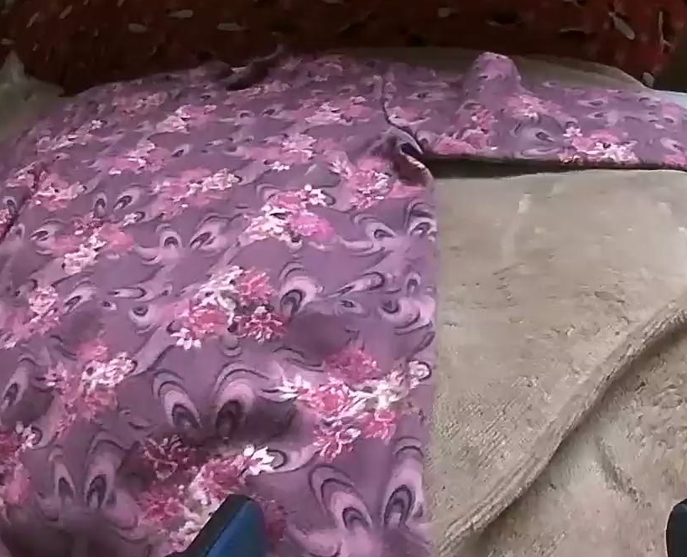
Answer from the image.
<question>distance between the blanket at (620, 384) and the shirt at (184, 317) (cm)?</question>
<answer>approx. 21 centimeters</answer>
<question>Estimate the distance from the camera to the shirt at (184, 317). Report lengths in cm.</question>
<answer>approx. 26 centimeters</answer>
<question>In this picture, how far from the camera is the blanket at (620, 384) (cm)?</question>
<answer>approx. 20 centimeters</answer>
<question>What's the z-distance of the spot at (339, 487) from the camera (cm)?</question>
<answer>approx. 19 centimeters</answer>
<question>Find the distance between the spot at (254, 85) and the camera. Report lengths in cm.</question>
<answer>approx. 49 centimeters</answer>
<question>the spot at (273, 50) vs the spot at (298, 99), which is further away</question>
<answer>the spot at (273, 50)</answer>
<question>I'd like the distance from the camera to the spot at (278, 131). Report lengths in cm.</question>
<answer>approx. 41 centimeters</answer>
